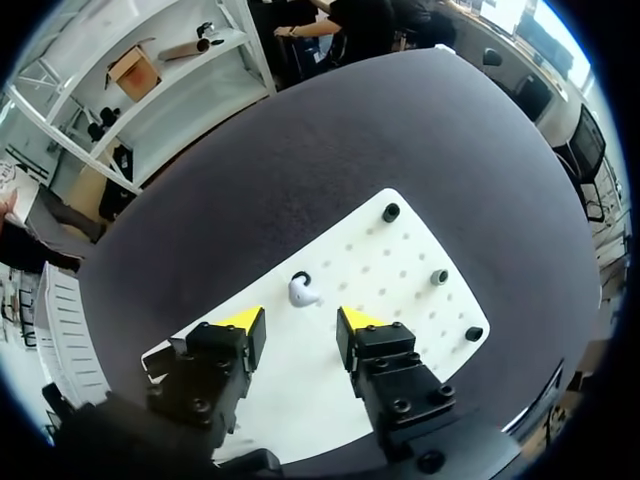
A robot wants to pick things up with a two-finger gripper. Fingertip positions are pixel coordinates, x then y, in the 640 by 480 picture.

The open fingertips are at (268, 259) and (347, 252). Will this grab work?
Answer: No

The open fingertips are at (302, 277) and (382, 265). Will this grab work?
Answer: No

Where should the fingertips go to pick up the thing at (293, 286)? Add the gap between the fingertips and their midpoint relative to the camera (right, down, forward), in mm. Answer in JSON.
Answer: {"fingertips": [[274, 316], [341, 273]], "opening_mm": 55, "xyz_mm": [0, 42, 140]}

